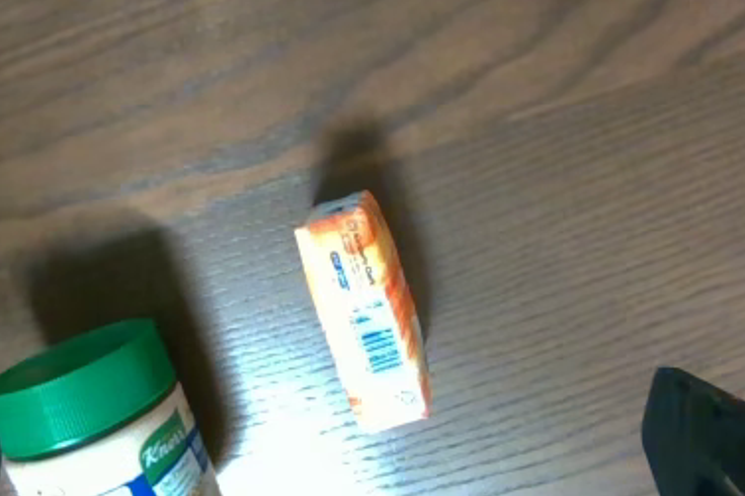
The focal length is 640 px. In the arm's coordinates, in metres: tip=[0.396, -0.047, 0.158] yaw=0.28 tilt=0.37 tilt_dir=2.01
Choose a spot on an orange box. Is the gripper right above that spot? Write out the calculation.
Orange box: at (360, 293)
Where the gripper would land: (327, 288)
Offset right in the image ~ 0.010 m
Offset up in the image ~ -0.002 m
Image right, in the arm's axes = (cos(yaw), sin(yaw)) = (cos(0.28), sin(0.28)) = (0.961, 0.276)
Image up, in the arm's axes = (-sin(yaw), cos(yaw)) = (-0.276, 0.961)
Move = offset right * image right + offset up * image up = 0.010 * (0.961, 0.276) + (-0.002) * (-0.276, 0.961) = (0.010, 0.001) m
Goal = tip + move = (0.396, -0.047) + (0.010, 0.001) = (0.406, -0.046) m
Length of the move = sqrt(0.010**2 + 0.001**2) = 0.010 m
Lined up (within 0.02 m)? 0.010 < 0.02, so yes
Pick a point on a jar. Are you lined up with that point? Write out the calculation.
Jar: at (109, 471)
Where the gripper would land: (327, 288)
Offset right in the image ~ -0.071 m
Offset up in the image ~ -0.061 m
Image right, in the arm's axes = (cos(yaw), sin(yaw)) = (cos(0.28), sin(0.28)) = (0.961, 0.276)
Image up, in the arm's axes = (-sin(yaw), cos(yaw)) = (-0.276, 0.961)
Move = offset right * image right + offset up * image up = -0.071 * (0.961, 0.276) + (-0.061) * (-0.276, 0.961) = (-0.051, -0.078) m
Goal = tip + move = (0.396, -0.047) + (-0.051, -0.078) = (0.345, -0.125) m
Length of the move = sqrt((-0.051)**2 + (-0.078)**2) = 0.093 m
Lined up (within 0.02 m)? 0.093 >= 0.02, so no
